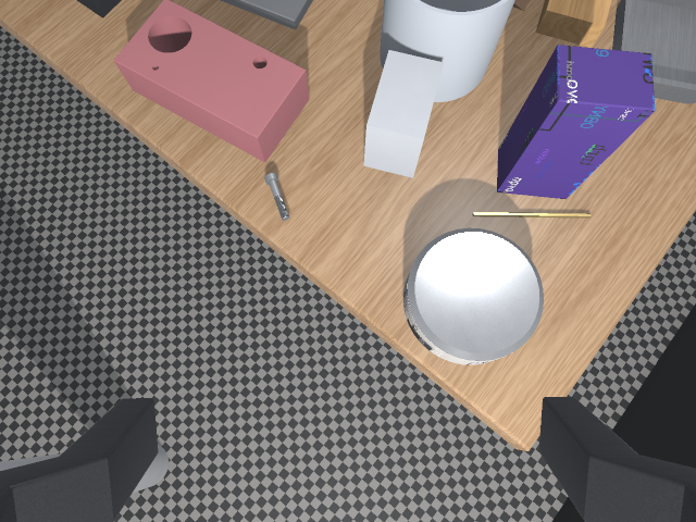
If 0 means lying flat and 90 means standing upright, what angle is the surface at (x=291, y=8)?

about 0 deg

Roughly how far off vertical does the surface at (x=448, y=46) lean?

about 0 deg

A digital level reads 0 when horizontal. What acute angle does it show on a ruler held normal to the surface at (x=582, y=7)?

about 90 deg

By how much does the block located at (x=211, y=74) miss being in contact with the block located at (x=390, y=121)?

about 5.4 centimeters

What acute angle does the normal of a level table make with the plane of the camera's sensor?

about 74 deg

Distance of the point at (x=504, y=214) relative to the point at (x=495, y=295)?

about 7.6 centimeters

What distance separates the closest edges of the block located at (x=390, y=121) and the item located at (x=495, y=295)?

about 5.5 centimeters

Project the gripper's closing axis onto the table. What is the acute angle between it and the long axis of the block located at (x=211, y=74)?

about 31 deg

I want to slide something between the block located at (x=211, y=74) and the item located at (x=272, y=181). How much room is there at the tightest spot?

about 1.3 centimeters

